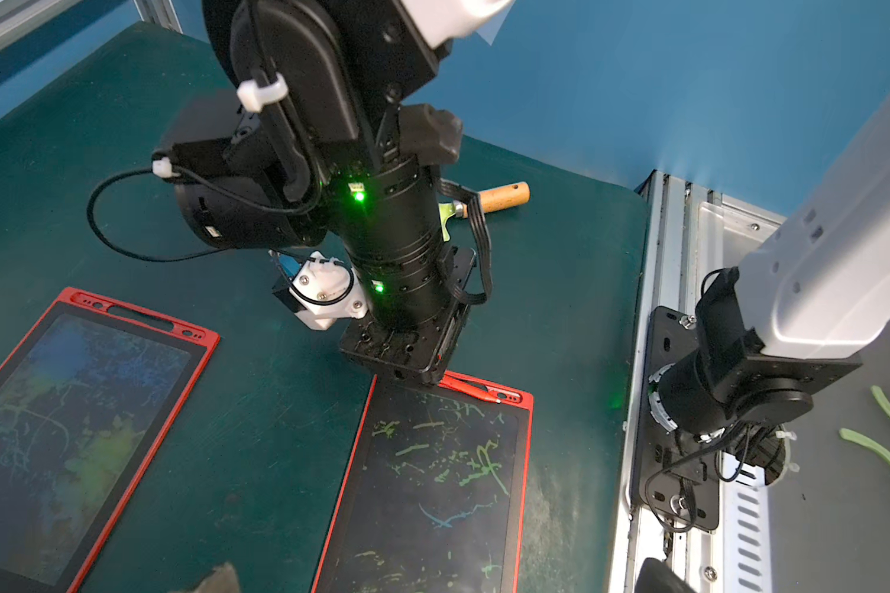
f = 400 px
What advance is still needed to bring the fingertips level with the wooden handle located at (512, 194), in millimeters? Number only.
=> 398
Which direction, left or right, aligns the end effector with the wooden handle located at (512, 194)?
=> right
